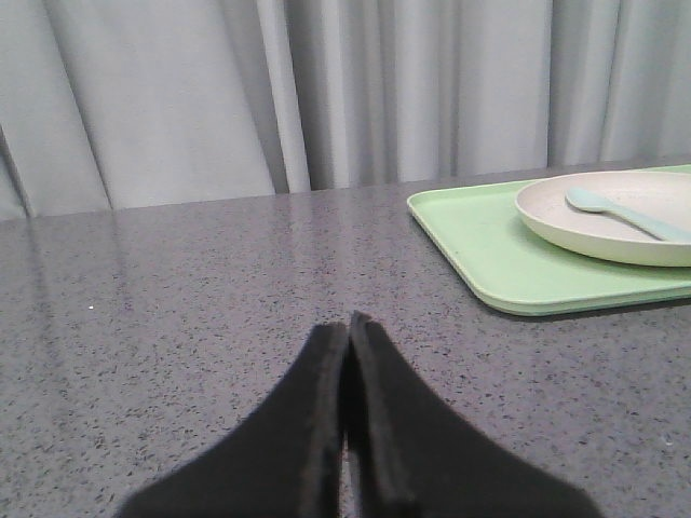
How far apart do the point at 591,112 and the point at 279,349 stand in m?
0.538

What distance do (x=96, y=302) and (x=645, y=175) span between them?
19.45 inches

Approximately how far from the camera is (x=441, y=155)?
68.0 cm

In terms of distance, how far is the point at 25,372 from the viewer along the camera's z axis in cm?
31.2

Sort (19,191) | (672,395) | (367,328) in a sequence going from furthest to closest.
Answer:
(19,191) > (672,395) > (367,328)

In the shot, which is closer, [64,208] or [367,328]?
[367,328]

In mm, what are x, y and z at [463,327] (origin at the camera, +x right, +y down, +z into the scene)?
(71, 56, 321)

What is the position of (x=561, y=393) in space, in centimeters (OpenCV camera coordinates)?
(10.4, 7.6, 25.7)

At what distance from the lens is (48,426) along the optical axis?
10.34 inches

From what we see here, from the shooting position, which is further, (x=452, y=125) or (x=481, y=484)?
(x=452, y=125)

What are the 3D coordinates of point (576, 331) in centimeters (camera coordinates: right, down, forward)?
(13.3, 5.6, 30.9)

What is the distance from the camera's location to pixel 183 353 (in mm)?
317

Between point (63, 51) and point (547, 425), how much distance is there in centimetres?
59.5

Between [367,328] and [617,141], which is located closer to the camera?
[367,328]

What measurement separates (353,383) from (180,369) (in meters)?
0.221

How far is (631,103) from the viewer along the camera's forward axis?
65.6 cm

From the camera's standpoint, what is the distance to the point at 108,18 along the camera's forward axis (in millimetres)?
570

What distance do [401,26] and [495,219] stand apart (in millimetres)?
259

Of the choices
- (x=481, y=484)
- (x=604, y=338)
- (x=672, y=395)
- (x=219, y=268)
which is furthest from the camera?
(x=219, y=268)

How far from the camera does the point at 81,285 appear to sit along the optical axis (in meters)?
0.430

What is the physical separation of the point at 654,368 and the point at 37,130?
62.2 cm

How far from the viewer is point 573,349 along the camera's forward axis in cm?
29.2

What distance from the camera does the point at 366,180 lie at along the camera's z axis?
683mm
